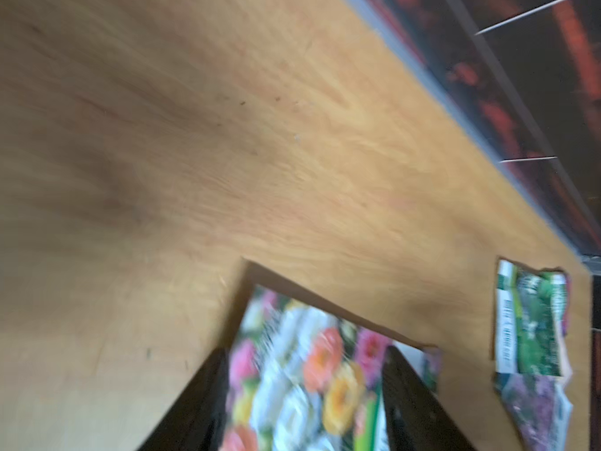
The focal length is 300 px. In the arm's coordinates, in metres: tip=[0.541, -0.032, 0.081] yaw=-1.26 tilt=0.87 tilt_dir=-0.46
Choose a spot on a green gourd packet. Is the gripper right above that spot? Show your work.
Green gourd packet: pixel (531, 322)
Spot straight below the gripper: (212, 314)
Offset right in the image ≈ 0.435 m
Offset up in the image ≈ -0.080 m
Image right, in the arm's axes = (cos(yaw), sin(yaw)) = (cos(-1.26), sin(-1.26)) = (0.306, -0.952)
Image up, in the arm's axes = (-sin(yaw), cos(yaw)) = (0.952, 0.306)
Move = offset right · image right + offset up · image up = 0.435 · (0.306, -0.952) + (-0.080) · (0.952, 0.306) = (0.057, -0.439) m
Target = tip + move = (0.541, -0.032) + (0.057, -0.439) = (0.598, -0.471) m
Distance to move = √(0.057² + (-0.439)²) = 0.443 m
Lined up (within 0.02 m)? 0.443 ≥ 0.02, so no
